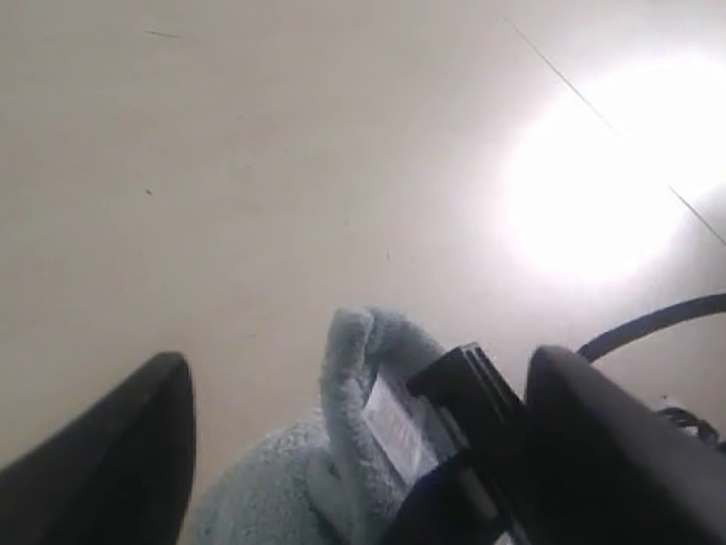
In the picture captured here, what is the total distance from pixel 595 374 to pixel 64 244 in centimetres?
31.6

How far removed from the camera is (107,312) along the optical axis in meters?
0.36

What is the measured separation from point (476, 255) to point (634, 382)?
14.6 centimetres

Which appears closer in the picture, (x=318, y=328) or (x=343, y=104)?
(x=318, y=328)

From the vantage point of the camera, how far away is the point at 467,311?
1.650 feet

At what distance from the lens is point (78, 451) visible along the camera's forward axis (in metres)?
0.08

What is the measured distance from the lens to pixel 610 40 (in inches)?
39.77

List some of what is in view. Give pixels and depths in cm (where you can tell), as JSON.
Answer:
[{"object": "black cable", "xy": [688, 315]}, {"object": "pale table", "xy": [179, 130], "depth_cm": 45.8}, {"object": "towel", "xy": [274, 531]}]

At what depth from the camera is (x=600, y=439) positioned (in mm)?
93

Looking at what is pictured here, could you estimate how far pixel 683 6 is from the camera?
135.5 cm

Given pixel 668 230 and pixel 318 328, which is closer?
pixel 318 328

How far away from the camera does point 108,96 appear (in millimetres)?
444

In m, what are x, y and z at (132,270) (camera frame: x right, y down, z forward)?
(-0.115, -0.001, 0.380)

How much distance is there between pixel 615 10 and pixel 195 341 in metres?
0.96

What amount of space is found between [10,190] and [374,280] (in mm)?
210

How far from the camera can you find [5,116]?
0.40 metres

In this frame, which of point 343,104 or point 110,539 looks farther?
point 343,104

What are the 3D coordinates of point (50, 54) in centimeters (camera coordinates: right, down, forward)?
(-18.2, -12.7, 43.9)
